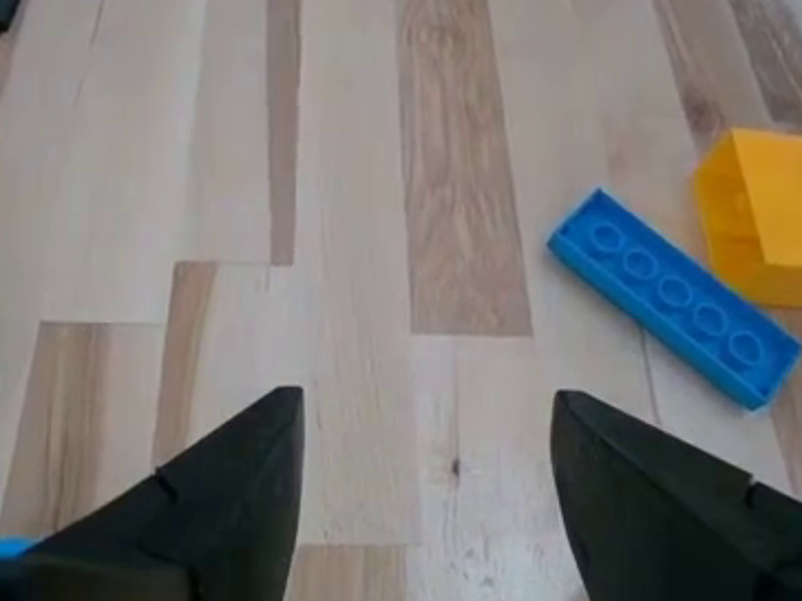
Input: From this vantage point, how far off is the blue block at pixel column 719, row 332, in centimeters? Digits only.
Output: 26.3
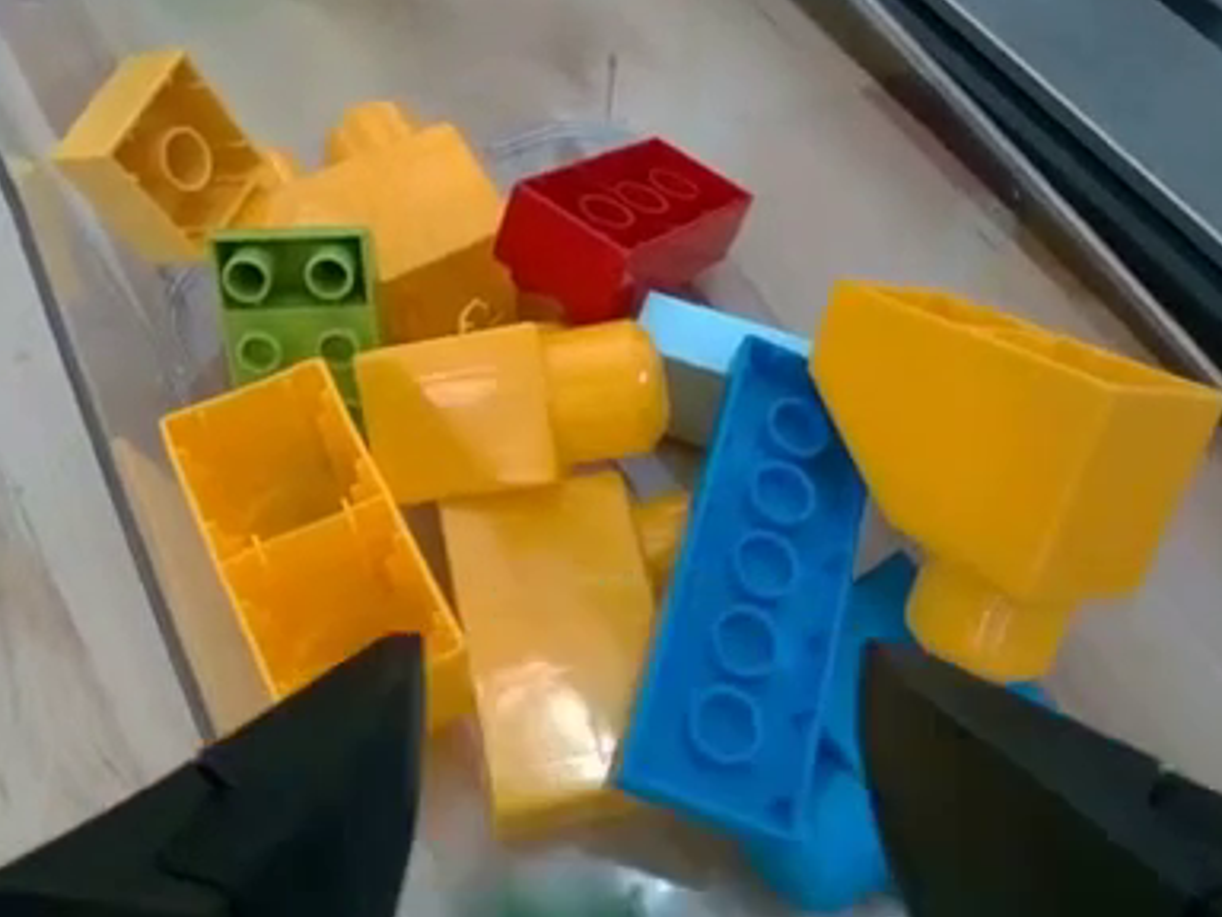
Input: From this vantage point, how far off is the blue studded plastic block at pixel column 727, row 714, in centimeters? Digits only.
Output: 18.0
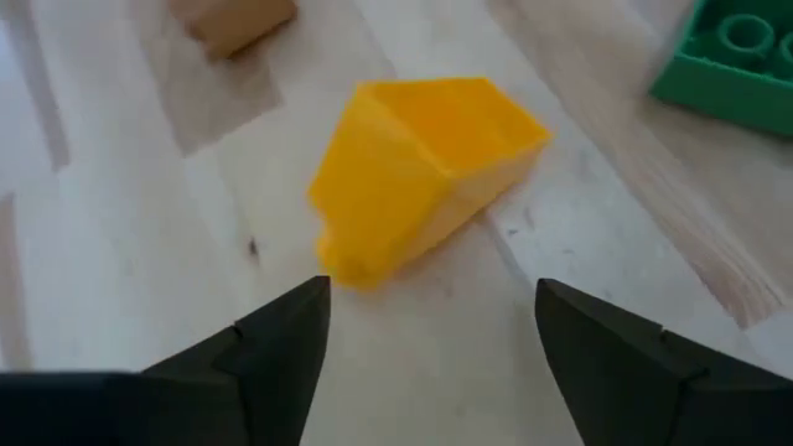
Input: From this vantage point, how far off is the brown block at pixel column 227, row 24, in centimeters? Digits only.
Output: 15.5
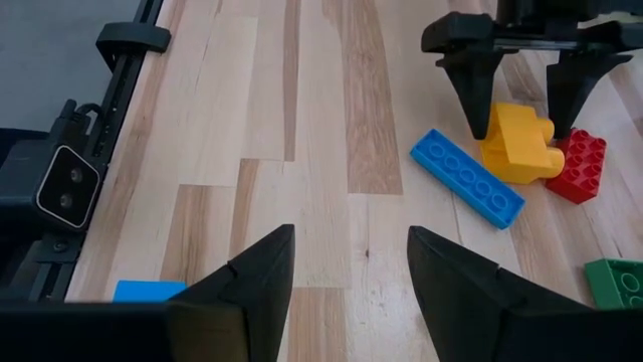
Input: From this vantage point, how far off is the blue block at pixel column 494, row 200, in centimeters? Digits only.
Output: 26.5
